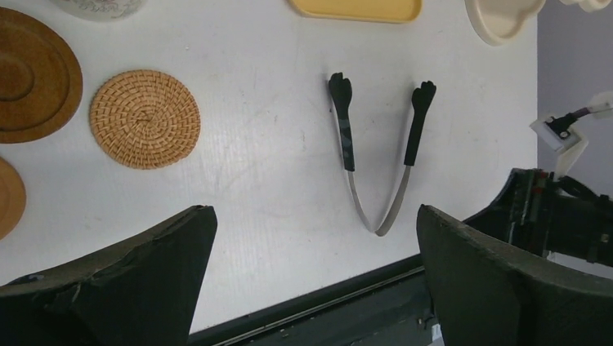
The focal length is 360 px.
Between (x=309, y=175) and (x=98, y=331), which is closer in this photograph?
(x=98, y=331)

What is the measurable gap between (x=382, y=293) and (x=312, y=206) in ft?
0.62

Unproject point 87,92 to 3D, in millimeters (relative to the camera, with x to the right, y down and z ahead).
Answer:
(-202, -74, 330)

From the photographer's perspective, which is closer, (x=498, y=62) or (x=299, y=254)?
(x=299, y=254)

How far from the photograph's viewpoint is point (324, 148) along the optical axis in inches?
18.09

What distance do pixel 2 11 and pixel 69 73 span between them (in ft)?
0.20

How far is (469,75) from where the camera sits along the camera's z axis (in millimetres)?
586

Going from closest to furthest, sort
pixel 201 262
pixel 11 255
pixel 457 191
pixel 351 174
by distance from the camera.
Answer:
pixel 201 262
pixel 11 255
pixel 351 174
pixel 457 191

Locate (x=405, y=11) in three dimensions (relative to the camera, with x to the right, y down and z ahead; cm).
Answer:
(14.3, -23.3, 50.3)

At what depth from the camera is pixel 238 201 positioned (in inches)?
16.11

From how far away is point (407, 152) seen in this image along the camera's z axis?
1.676 feet

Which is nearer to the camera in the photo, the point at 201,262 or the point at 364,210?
the point at 201,262

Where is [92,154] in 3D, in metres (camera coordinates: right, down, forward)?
(-0.200, -0.017, 0.336)

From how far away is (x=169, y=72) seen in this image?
363 mm

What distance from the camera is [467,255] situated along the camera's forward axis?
0.10m

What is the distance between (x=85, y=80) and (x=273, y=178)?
21.3 cm

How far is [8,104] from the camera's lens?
29.8 centimetres

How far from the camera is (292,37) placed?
0.42 m

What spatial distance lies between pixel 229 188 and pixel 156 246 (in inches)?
12.09

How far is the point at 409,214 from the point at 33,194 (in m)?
0.46

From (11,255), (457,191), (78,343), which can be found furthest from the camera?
(457,191)

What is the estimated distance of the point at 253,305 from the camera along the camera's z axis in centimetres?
42.9

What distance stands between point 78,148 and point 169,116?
0.09 metres
